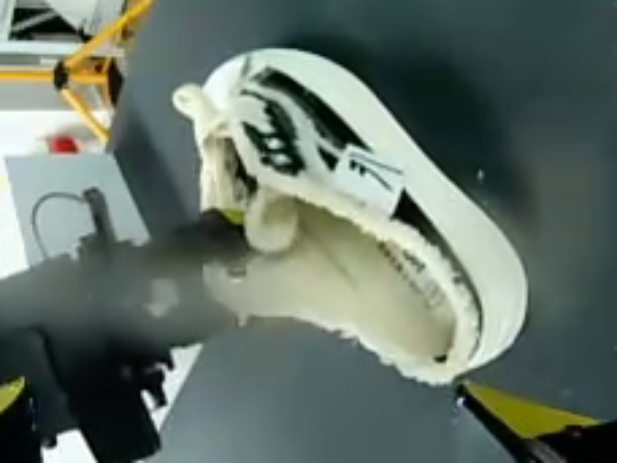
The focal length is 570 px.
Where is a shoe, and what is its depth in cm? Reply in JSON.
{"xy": [447, 263], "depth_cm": 23.5}
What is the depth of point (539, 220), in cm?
24.3
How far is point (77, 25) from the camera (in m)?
2.487
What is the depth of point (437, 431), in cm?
29.4
